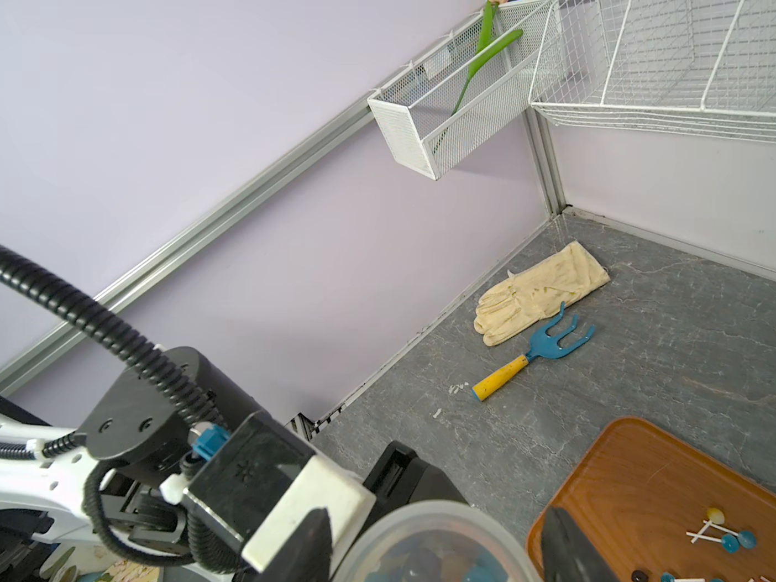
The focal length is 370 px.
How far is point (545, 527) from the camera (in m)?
0.089
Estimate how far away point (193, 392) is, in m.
0.147
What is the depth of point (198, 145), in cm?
51.9
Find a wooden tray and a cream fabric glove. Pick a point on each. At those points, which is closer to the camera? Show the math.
Wooden tray: pixel (640, 489), depth: about 43.4 cm
Cream fabric glove: pixel (526, 298), depth: about 69.5 cm
Comparison: 43.4 < 69.5
Closer: wooden tray
